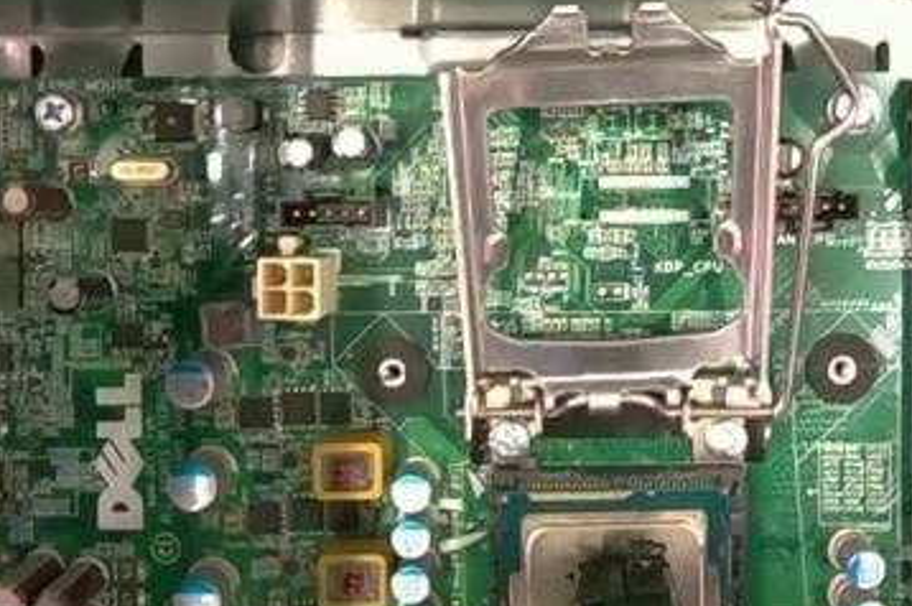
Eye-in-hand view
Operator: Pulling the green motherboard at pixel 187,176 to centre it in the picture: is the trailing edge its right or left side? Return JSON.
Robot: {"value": "left"}
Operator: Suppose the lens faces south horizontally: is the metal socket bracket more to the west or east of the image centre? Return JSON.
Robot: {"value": "west"}
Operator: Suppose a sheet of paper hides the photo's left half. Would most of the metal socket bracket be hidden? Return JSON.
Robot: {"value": "no"}
